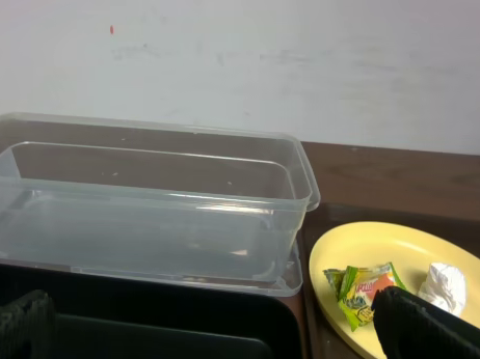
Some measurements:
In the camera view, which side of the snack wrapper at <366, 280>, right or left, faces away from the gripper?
right
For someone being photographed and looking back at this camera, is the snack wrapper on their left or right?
left
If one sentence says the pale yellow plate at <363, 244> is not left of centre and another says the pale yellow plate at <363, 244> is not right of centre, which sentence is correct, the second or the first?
the first
